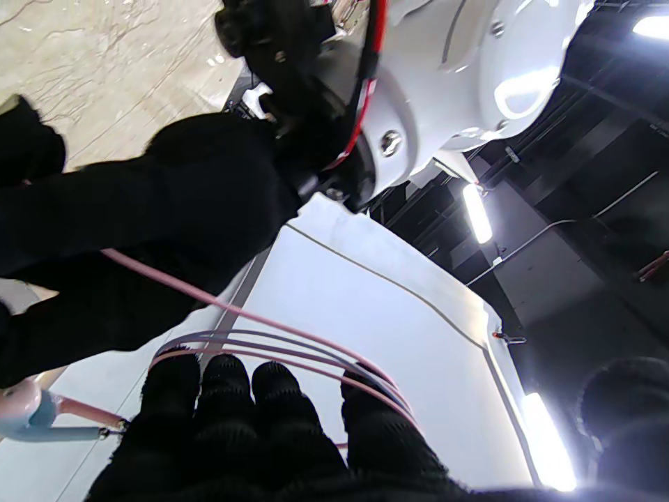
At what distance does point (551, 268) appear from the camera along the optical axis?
3267 mm

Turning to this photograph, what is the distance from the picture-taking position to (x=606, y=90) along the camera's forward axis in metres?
3.861

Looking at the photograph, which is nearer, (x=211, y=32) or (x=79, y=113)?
(x=79, y=113)

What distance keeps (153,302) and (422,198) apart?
5.477 metres

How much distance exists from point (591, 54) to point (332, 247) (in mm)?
4527

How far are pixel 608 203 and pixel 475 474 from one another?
332.2 cm

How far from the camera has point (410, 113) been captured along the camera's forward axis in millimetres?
174

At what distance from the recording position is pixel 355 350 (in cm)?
89.1

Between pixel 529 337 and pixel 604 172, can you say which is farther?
pixel 604 172

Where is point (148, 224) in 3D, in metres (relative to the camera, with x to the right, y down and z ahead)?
(-0.060, -0.008, 0.117)

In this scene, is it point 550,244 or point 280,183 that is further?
point 550,244

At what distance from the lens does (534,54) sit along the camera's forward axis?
18.8 centimetres

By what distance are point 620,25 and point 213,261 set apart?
532.1cm

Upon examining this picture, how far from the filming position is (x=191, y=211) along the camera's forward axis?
0.411 ft

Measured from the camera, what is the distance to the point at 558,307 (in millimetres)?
3048

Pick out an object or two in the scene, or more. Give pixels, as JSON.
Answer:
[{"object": "earbud", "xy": [14, 413]}]

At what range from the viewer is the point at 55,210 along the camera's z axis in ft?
0.319

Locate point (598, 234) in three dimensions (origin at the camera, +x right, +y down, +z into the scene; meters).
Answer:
(2.150, -0.135, 3.365)
